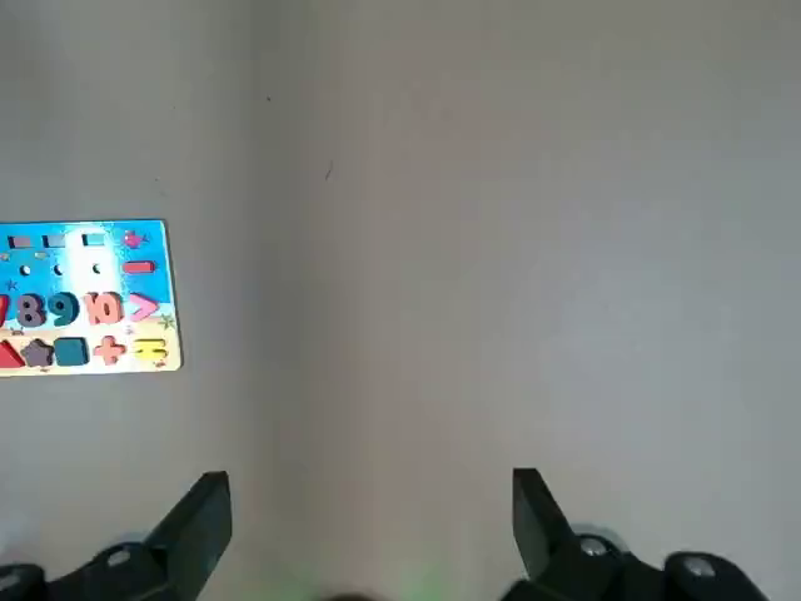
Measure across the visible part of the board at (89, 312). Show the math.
True span ≈ 17.9 cm
Endpoints: (86, 222), (91, 373)
Apparent span = √((91 − 86)² + (373 − 222)²) = 151 px
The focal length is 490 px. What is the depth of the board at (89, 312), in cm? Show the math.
Distance = focal length × true span ÷ apparent span = 490 × 17.9 ÷ 151 = 58.1 cm
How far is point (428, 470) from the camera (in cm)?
60.9
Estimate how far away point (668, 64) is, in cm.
51.9
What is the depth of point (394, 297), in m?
0.566
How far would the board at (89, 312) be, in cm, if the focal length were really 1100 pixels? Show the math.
Distance = focal length × true span ÷ apparent span = 1100 × 17.9 ÷ 151 = 130.4 cm
